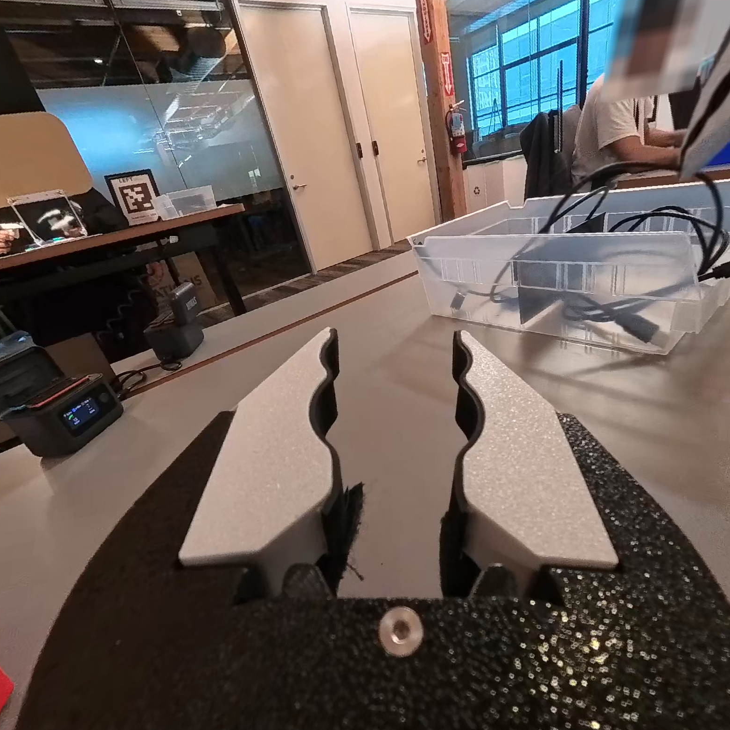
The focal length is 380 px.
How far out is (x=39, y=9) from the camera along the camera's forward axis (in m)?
2.852

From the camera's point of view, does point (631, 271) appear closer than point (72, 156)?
Yes

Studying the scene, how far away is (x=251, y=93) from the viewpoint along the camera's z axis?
3.673 metres

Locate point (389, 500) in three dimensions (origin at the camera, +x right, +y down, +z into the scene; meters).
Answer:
(0.017, 0.084, 0.230)

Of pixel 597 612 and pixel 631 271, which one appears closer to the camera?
pixel 597 612

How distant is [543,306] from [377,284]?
0.368m

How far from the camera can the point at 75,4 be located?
2.936 metres

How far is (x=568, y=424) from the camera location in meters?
0.086

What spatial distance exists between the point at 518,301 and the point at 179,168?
3952 millimetres

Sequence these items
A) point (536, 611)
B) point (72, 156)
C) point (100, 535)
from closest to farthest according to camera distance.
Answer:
point (536, 611)
point (100, 535)
point (72, 156)

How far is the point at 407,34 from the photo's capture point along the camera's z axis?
4396 mm

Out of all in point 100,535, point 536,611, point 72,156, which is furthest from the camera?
point 72,156

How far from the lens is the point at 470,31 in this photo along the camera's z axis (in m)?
4.489

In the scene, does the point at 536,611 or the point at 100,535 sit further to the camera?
the point at 100,535

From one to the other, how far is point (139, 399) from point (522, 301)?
44.1 cm

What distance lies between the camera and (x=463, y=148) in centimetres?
339.0

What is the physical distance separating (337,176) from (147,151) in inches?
72.48

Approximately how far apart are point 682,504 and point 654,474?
0.022m

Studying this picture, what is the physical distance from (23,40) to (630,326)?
4224 millimetres

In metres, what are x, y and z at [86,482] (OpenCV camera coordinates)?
(-0.226, 0.097, 0.330)

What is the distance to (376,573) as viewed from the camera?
189 mm

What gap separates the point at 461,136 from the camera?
333.5cm

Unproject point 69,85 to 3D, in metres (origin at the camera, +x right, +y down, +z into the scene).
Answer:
(-2.148, -2.063, 3.014)
